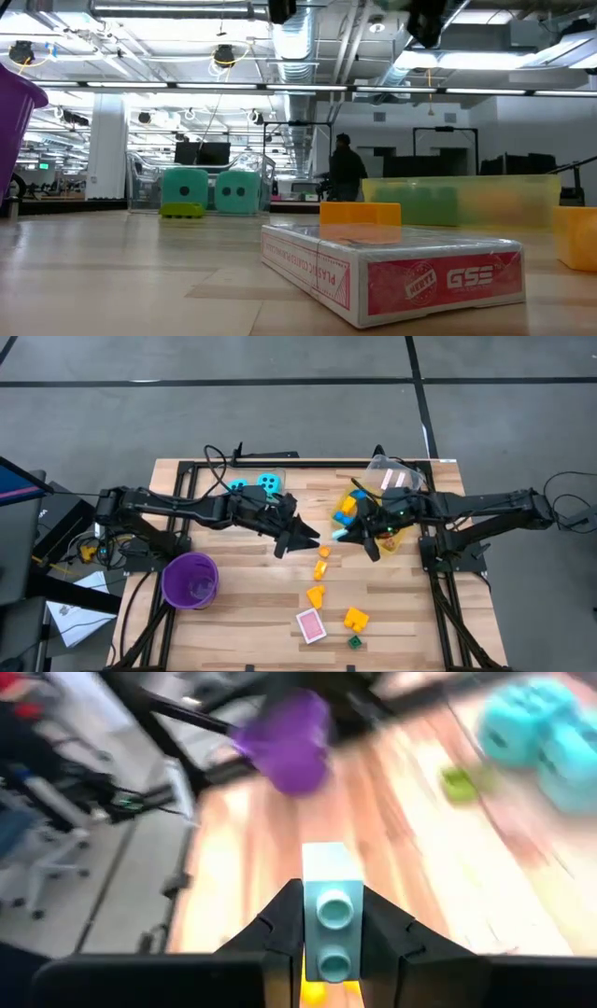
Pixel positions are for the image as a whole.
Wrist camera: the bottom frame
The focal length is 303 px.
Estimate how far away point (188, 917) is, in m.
0.495
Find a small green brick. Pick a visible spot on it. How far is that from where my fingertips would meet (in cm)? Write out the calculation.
Where the fingertips would meet: pixel (328, 893), depth ≈ 10.9 cm
Small green brick: pixel (459, 782), depth ≈ 42.6 cm
Ahead = object depth - fingertip depth = 42.6 - 10.9 = 31.7 cm
Right of the fingertips ≈ 21.7 cm
Down from the fingertips ≈ -10.3 cm
Total distance = √(ahead² + right² + down²) = √(31.7² + 21.7² + (-10.3)²) = 39.8 cm
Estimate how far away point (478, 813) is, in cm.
40.7
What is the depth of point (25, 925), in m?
2.212
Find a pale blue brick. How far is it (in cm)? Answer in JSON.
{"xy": [329, 917], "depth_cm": 8.1}
